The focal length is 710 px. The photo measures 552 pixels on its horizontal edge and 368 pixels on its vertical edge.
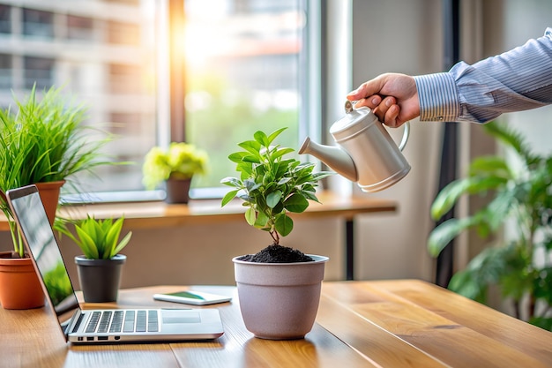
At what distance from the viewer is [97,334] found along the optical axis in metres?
1.17

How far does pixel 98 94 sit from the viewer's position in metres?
3.26

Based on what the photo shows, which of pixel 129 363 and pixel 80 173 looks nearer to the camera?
pixel 129 363

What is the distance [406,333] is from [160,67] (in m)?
2.33

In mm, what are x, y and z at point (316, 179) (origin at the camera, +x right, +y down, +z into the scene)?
(71, -8, 1257)

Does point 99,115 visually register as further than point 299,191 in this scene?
Yes

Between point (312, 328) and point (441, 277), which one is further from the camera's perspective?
point (441, 277)

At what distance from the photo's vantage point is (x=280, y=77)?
362 cm

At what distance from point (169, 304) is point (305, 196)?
468mm

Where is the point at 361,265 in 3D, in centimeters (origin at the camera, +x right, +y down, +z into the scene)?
(42, 40, 349)

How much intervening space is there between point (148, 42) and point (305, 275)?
2.38 m

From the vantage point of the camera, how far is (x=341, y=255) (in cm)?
346

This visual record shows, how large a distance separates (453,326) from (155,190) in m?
2.19

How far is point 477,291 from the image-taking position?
9.88 ft

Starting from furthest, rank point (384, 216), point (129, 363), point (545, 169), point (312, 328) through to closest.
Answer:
point (384, 216) → point (545, 169) → point (312, 328) → point (129, 363)

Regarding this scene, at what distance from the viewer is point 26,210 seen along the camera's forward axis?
1.23m

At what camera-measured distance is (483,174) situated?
11.2 feet

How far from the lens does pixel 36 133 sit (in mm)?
1505

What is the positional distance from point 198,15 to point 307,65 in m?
0.60

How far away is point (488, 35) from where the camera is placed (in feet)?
11.9

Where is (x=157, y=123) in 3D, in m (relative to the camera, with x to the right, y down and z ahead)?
(-0.56, -0.28, 3.35)

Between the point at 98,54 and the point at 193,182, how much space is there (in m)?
0.73

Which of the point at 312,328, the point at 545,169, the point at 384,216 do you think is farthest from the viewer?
the point at 384,216
